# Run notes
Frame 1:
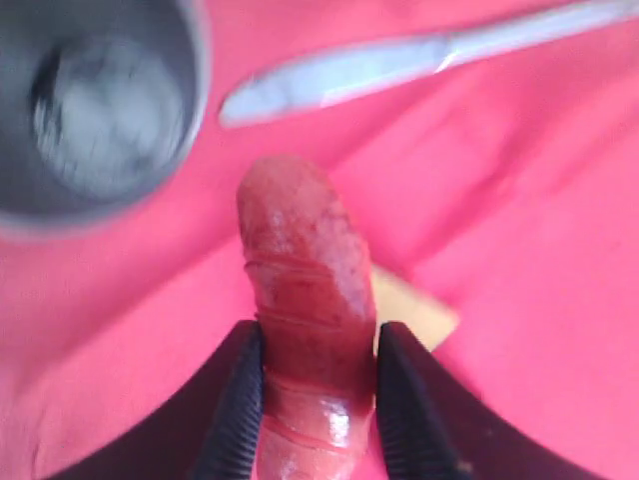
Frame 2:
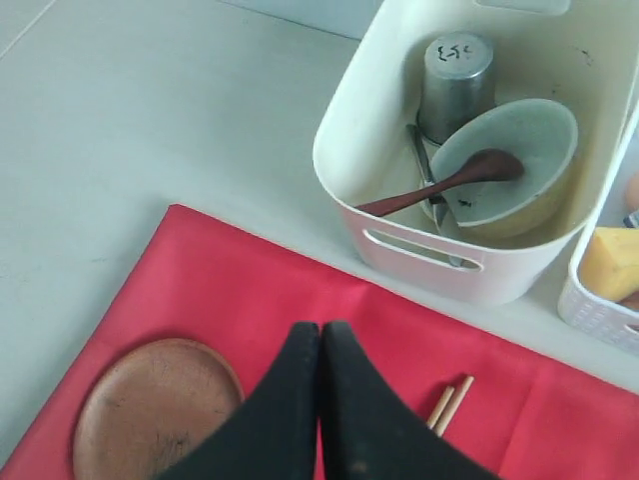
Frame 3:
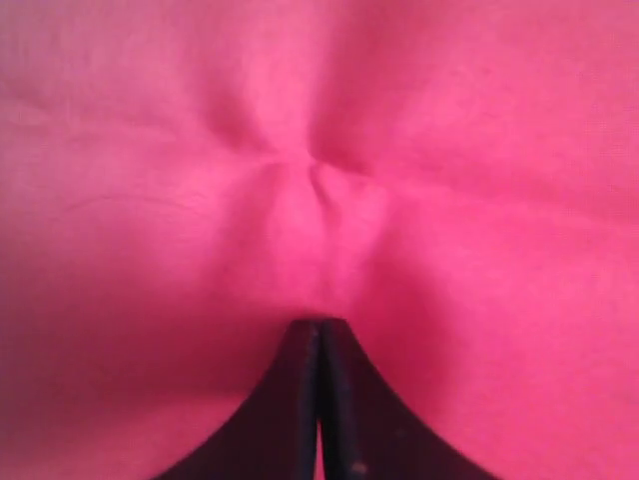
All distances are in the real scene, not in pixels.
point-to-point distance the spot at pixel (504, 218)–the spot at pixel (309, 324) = 2 inches.
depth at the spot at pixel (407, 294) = 5 inches.
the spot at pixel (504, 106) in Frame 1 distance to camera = 9 inches.
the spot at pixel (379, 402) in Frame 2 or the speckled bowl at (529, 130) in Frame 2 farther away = The speckled bowl at (529, 130) in Frame 2.
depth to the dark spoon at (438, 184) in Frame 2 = 16 inches.
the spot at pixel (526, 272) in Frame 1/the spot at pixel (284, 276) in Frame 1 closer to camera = The spot at pixel (284, 276) in Frame 1.
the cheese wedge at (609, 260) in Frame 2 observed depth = 13 inches.
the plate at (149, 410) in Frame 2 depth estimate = 16 inches.
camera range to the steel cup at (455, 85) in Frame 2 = 16 inches.
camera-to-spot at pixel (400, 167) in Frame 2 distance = 19 inches.
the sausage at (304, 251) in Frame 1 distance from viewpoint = 4 inches.
